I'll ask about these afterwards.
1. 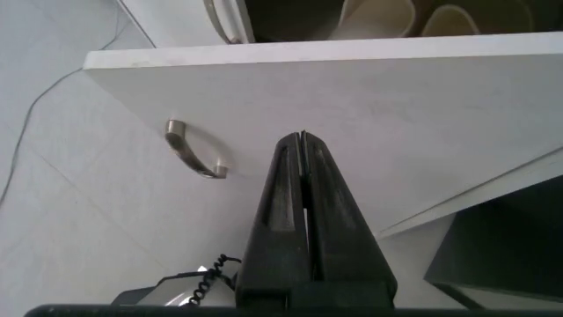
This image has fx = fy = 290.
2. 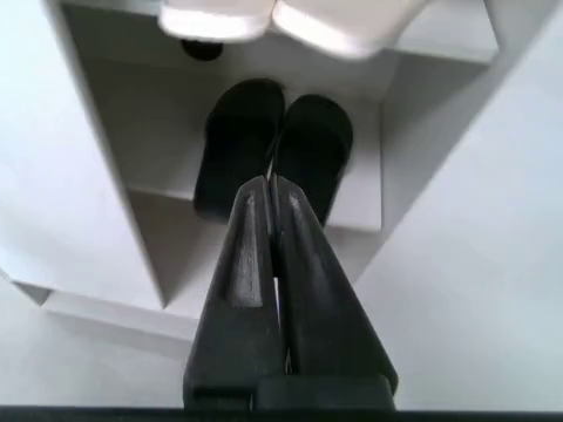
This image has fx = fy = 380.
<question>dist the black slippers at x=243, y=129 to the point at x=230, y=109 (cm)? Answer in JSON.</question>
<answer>{"estimate_cm": 2.9}</answer>
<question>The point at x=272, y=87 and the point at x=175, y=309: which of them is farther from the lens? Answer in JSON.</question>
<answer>{"estimate": "point at x=175, y=309"}</answer>
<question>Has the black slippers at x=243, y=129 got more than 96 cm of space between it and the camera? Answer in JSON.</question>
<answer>{"estimate": false}</answer>
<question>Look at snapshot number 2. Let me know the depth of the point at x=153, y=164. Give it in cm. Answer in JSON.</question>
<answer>{"estimate_cm": 42.9}</answer>
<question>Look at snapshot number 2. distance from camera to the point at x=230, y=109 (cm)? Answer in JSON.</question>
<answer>{"estimate_cm": 42.9}</answer>
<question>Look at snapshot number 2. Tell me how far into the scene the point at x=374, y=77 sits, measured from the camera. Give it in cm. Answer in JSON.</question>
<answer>{"estimate_cm": 46.2}</answer>
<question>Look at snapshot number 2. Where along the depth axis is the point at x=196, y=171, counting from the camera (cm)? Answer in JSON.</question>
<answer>{"estimate_cm": 42.7}</answer>
